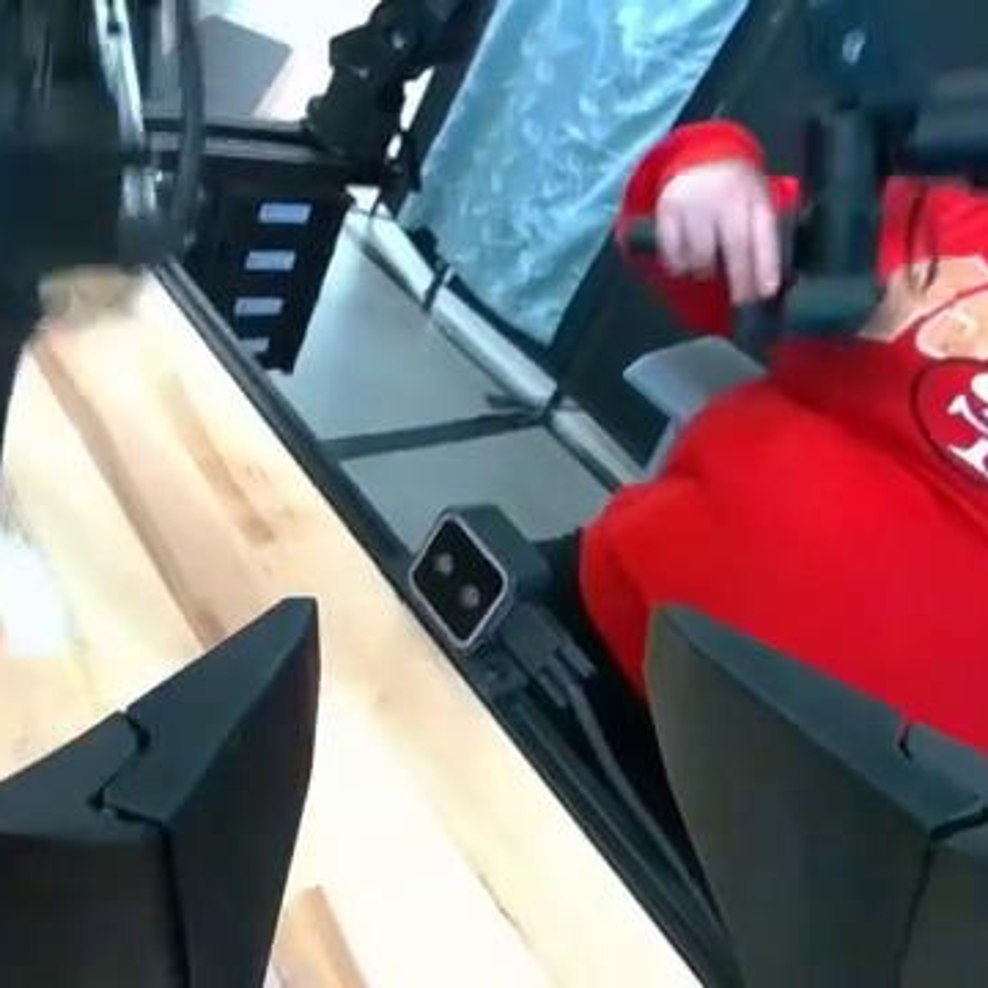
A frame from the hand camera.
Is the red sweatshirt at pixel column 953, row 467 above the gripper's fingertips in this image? yes
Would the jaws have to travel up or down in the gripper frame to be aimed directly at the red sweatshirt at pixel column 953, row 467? down
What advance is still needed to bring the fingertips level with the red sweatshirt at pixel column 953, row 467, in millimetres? 304 millimetres
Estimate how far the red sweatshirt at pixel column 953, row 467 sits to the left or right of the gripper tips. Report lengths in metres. 0.248 metres right
